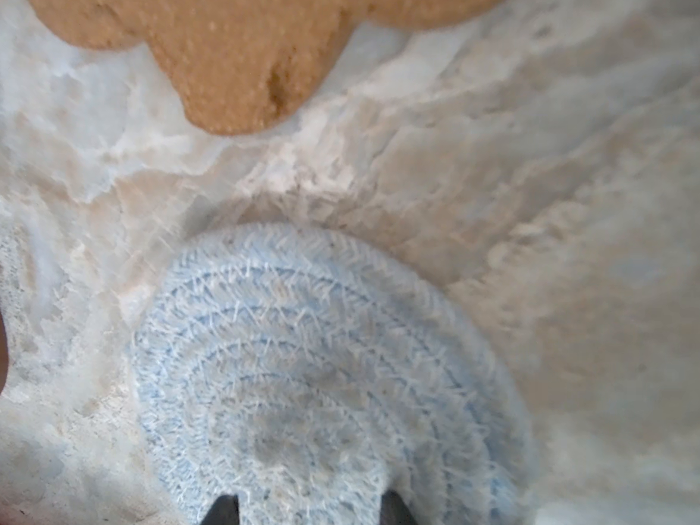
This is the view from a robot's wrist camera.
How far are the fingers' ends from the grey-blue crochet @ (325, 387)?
The distance from the fingertips to the grey-blue crochet @ (325, 387) is 1.2 inches.
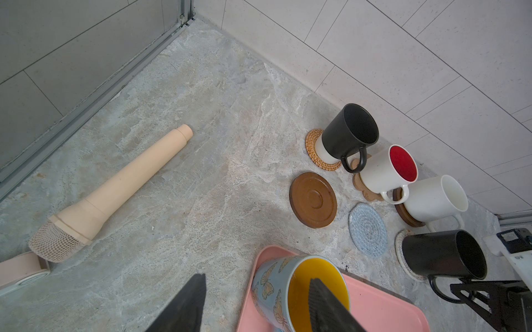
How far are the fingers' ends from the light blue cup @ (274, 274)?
The distance from the fingertips to the light blue cup @ (274, 274) is 6.1 inches.
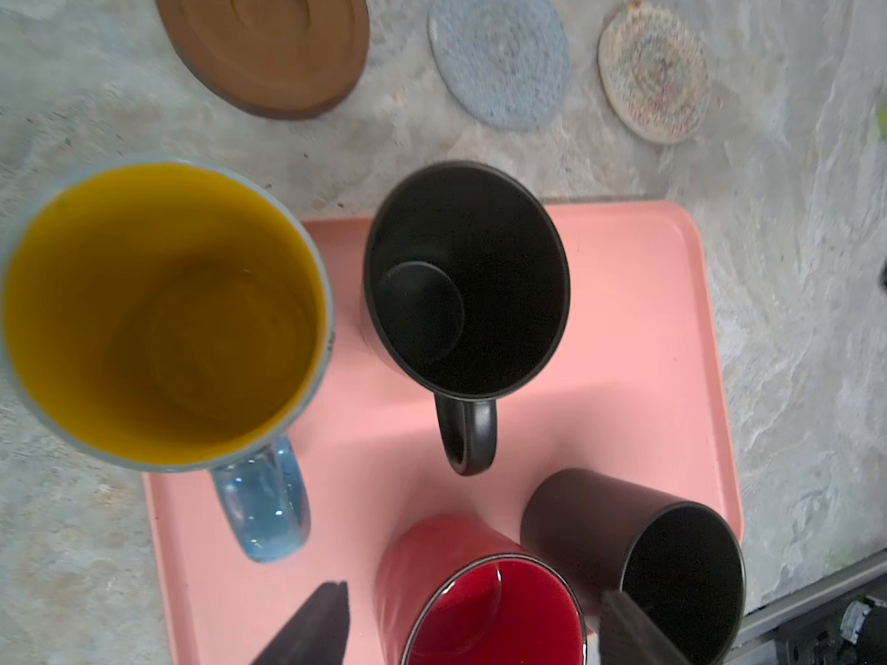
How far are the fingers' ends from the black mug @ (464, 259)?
The distance from the fingertips to the black mug @ (464, 259) is 7.4 inches.
